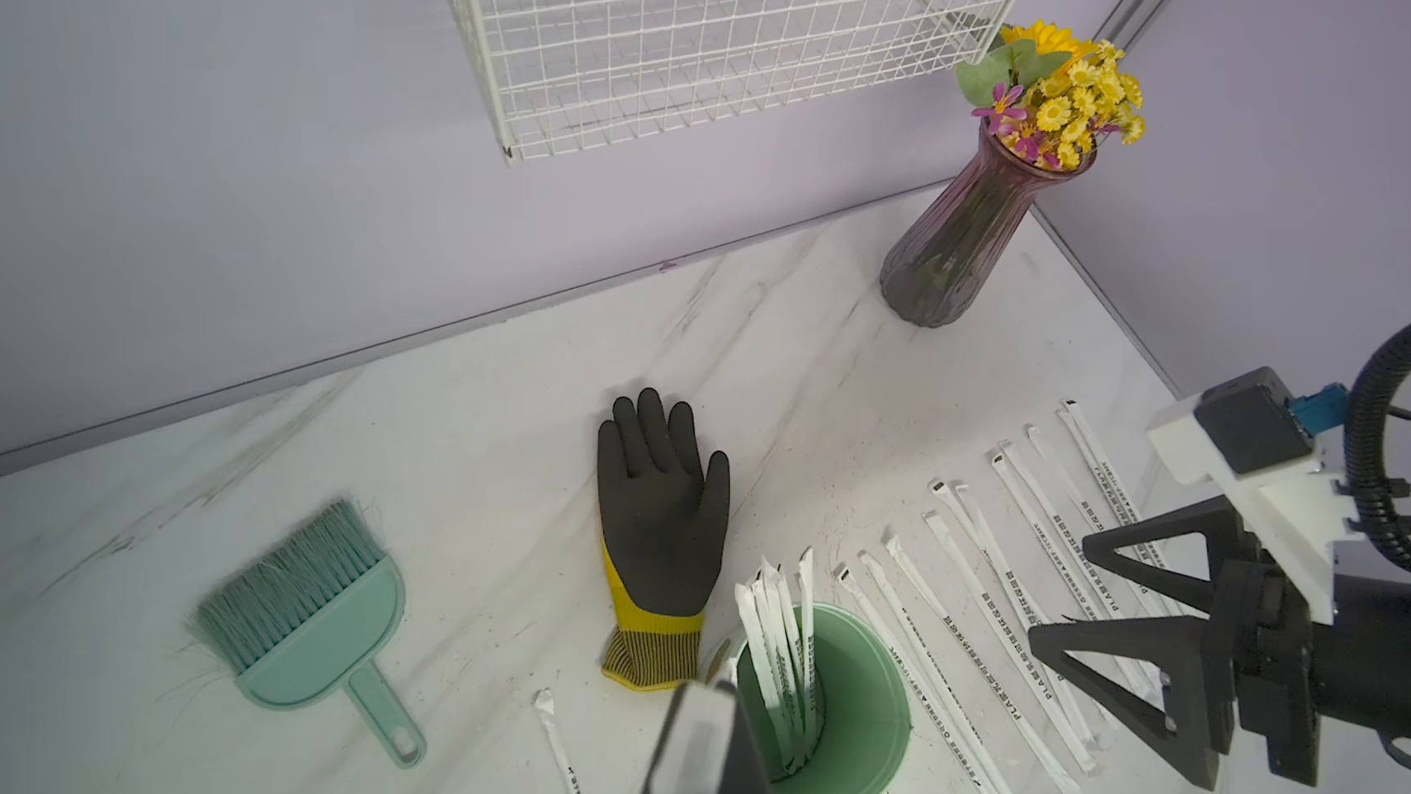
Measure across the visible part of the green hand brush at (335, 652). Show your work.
Physical size ≈ 18.9 cm
Edges: (265, 557), (417, 763)
Size in pixels = √((417 − 265)² + (763 − 557)²) = 256 px
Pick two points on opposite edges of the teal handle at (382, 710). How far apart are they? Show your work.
Physical size ≈ 7.8 cm
Edges: (355, 670), (418, 762)
Size in pixels = √((418 − 355)² + (762 − 670)²) = 112 px
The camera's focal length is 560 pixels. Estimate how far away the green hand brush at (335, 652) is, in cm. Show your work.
Distance from the camera = focal length × physical size / size in pixels = 560 × 18.9 / 256 = 41.3 cm
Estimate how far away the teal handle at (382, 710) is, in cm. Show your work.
Distance from the camera = focal length × physical size / size in pixels = 560 × 7.8 / 112 = 39.0 cm
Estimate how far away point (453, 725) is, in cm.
41.2
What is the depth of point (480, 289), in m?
0.55
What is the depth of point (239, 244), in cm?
40.5
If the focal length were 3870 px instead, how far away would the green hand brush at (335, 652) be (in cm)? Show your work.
Distance from the camera = focal length × physical size / size in pixels = 3870 × 18.9 / 256 = 285.7 cm
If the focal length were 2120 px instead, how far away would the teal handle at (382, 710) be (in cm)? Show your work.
Distance from the camera = focal length × physical size / size in pixels = 2120 × 7.8 / 112 = 147.6 cm
